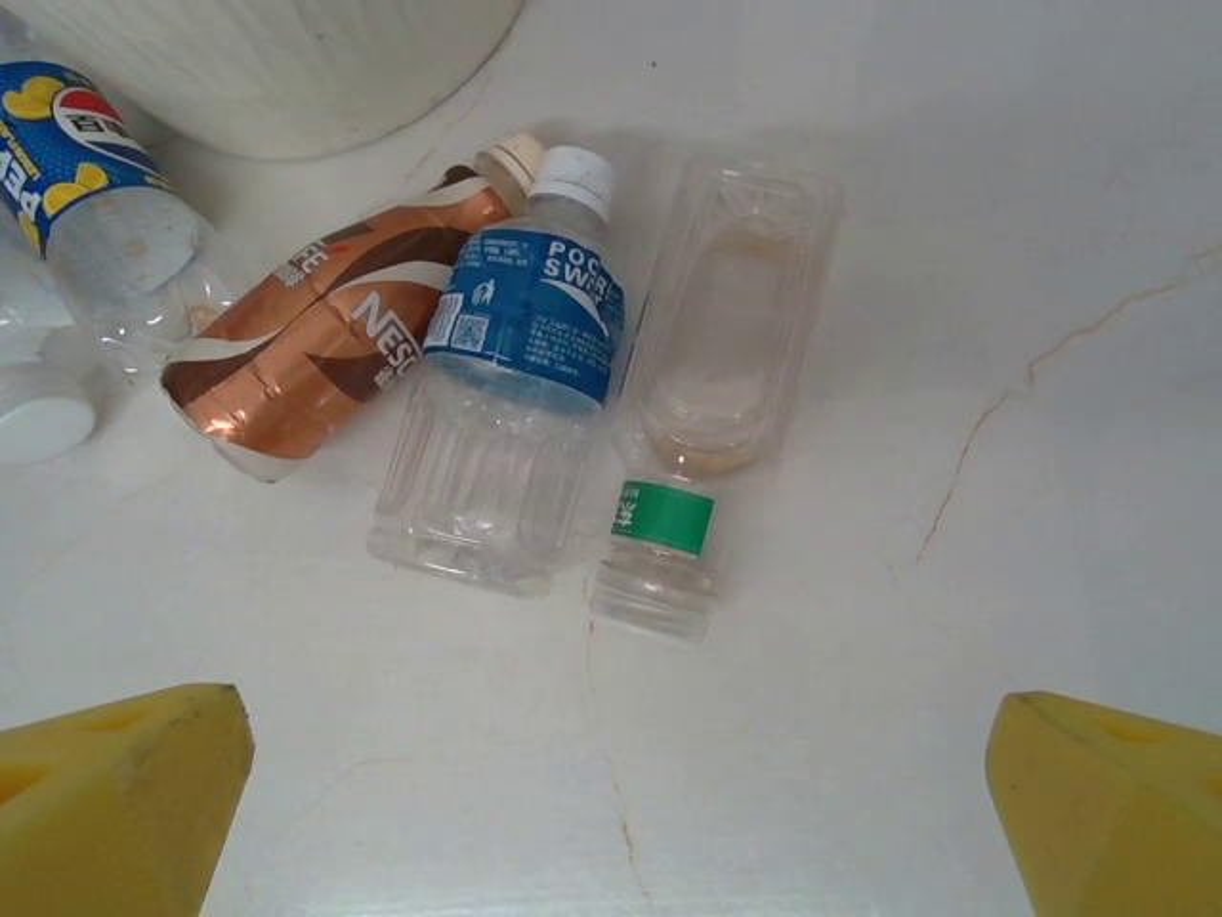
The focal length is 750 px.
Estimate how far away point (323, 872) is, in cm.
27.5
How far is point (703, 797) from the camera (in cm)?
26.5
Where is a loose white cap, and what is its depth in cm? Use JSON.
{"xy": [39, 409], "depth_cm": 29.0}
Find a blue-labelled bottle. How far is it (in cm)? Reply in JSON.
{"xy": [518, 365], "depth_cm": 24.0}
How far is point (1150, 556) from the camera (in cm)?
26.3
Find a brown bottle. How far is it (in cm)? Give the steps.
Pixel: (337, 342)
Opposite edges: (207, 436), (531, 151)
Size in the image = √((531 − 207)² + (436 − 151)²) = 432 px
True size ≈ 15.6 cm
Depth = focal length × true size / size in the image = 750 × 15.6 / 432 = 27.1 cm
